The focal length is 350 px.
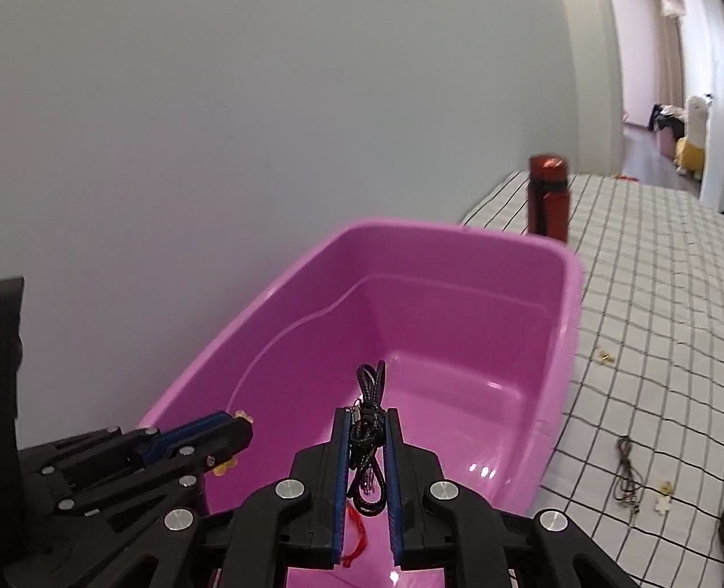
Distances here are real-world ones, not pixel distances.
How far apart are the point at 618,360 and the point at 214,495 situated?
48.5cm

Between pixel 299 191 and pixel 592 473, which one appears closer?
pixel 592 473

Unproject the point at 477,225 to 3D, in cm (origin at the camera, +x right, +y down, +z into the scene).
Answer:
(23.0, -14.3, 67.6)

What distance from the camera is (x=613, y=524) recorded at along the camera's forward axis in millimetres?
217

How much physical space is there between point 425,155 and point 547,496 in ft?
1.71

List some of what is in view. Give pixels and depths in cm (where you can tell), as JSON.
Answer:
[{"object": "red flask", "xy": [548, 195], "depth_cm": 45.4}, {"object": "checked cloth", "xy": [678, 316]}, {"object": "thin necklace", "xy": [627, 468]}]

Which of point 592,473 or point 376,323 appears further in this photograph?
point 376,323

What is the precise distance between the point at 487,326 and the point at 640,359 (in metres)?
0.23

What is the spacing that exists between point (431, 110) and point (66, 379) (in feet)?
2.05

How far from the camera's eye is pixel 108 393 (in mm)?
265

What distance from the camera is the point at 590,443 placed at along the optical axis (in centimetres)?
29.2

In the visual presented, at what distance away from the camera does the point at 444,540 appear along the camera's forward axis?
6.0 centimetres

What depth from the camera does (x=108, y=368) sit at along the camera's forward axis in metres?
0.26

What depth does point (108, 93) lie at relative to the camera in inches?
8.13

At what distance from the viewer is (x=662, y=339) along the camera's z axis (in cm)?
35.7

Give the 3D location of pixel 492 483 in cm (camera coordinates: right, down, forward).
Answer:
(12.8, 17.9, 28.9)

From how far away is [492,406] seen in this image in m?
0.36

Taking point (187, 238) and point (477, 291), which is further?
point (477, 291)
